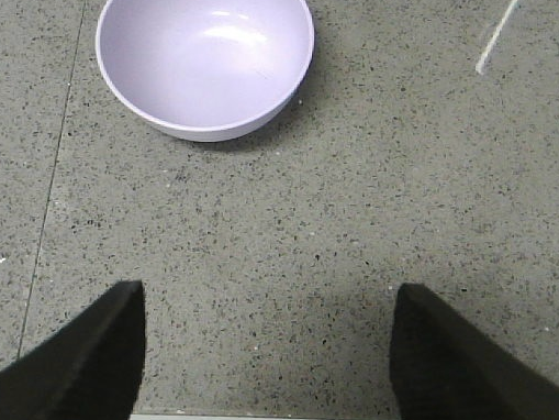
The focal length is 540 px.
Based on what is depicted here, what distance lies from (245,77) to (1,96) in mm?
170

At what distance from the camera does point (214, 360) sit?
323 millimetres

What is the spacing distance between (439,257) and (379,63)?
0.147 m

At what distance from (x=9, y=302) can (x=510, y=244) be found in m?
0.310

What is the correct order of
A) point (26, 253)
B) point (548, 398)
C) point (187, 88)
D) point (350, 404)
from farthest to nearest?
point (187, 88)
point (26, 253)
point (350, 404)
point (548, 398)

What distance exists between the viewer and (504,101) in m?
0.385

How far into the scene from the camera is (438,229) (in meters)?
0.352

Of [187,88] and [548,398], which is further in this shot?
[187,88]

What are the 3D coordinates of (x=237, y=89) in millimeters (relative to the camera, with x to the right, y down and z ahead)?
(-29, -83, 372)

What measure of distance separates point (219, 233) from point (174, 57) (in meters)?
0.129

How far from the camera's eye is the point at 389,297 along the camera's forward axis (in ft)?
1.106

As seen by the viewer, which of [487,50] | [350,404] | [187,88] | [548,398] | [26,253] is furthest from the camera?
[487,50]

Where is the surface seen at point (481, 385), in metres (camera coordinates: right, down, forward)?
(0.029, 0.025, 0.081)

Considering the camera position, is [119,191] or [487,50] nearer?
[119,191]

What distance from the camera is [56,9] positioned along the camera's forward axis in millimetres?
401

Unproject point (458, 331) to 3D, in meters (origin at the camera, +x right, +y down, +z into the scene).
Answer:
(0.031, 0.021, 0.097)

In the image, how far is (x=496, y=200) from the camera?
36.0 cm

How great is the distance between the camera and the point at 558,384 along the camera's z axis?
32.3cm

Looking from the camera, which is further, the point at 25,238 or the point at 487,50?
the point at 487,50

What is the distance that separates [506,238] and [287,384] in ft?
0.542

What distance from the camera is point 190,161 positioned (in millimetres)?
362

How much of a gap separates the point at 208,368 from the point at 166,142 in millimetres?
149

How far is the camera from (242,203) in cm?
35.4
